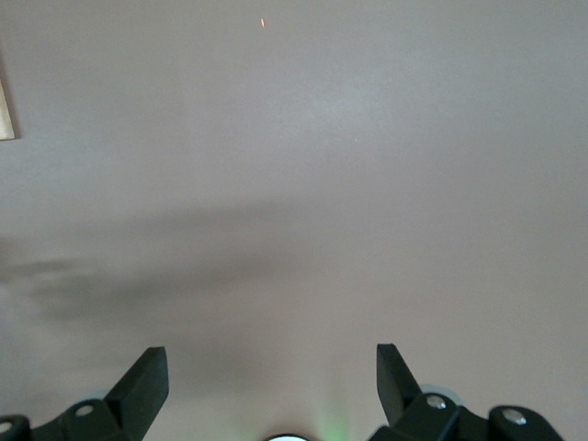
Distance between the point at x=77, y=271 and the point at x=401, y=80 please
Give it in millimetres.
It's about 632 millimetres.
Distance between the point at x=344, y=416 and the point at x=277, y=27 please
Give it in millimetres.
It's about 699 millimetres.
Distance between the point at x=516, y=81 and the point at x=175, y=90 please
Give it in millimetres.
It's about 540 millimetres.
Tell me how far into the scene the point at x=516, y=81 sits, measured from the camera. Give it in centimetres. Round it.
About 56 centimetres.
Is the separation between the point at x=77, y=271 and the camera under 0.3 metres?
No.
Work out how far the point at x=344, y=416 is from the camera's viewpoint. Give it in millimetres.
The depth is 681 millimetres.
